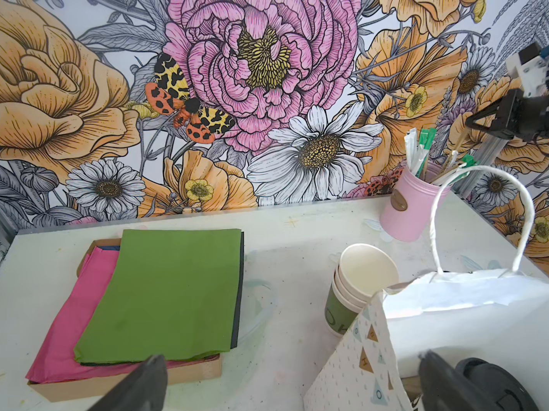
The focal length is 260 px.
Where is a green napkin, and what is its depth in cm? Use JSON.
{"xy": [168, 307], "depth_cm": 37.7}
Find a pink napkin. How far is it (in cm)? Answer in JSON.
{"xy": [55, 366], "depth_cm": 30.8}
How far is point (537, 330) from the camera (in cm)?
26.4
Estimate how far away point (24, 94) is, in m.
0.385
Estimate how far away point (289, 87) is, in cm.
50.4
